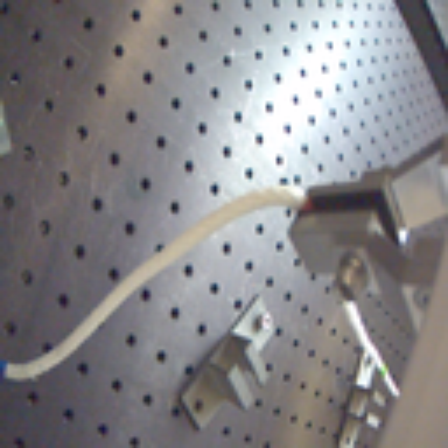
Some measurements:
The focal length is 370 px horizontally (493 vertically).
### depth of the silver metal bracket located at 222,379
25.2 cm

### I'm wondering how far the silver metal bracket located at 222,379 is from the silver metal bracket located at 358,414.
20.3 cm

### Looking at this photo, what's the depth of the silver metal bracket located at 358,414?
36.9 cm

